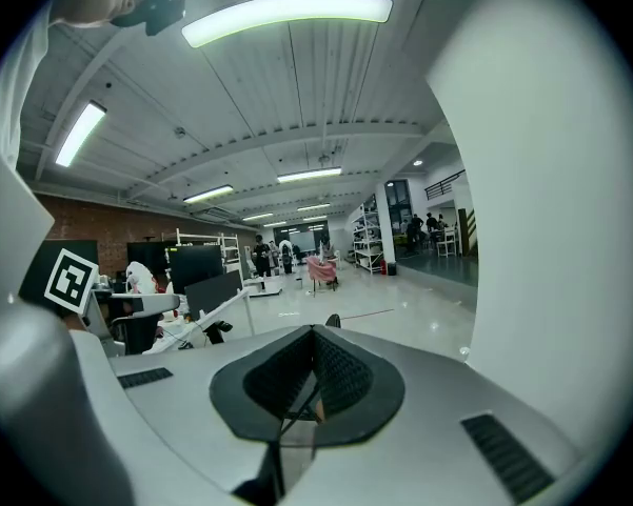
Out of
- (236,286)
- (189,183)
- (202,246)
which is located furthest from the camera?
(189,183)

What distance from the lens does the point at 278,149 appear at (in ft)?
8.057

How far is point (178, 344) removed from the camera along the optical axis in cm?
68.1

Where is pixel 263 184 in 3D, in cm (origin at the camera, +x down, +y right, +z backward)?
(-178.0, -136.7, -382.9)

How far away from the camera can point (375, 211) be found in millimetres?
4547

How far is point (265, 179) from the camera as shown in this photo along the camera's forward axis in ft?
11.617

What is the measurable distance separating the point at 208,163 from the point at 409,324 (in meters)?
3.722

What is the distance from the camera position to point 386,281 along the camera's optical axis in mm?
3841

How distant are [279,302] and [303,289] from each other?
88.7 cm

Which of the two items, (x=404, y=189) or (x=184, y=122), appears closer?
(x=184, y=122)

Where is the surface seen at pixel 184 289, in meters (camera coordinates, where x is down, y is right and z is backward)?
(0.250, -0.871, -0.867)

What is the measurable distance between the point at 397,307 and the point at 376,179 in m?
3.265

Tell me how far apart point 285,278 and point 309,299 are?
2.531 m

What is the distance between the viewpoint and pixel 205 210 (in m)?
4.131

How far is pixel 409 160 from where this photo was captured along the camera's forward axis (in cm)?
276.0

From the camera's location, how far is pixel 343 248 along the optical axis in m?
5.471

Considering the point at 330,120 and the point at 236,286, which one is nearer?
the point at 236,286

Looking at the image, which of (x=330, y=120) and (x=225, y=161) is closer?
(x=330, y=120)

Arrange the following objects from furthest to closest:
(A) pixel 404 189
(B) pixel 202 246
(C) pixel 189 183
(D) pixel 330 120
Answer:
(A) pixel 404 189 → (C) pixel 189 183 → (D) pixel 330 120 → (B) pixel 202 246

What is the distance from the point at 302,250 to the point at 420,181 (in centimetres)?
472.2

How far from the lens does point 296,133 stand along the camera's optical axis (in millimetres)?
1940

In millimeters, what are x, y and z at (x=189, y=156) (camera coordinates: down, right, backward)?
(-1582, -2089, -1936)

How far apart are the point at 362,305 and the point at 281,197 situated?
3.706 meters
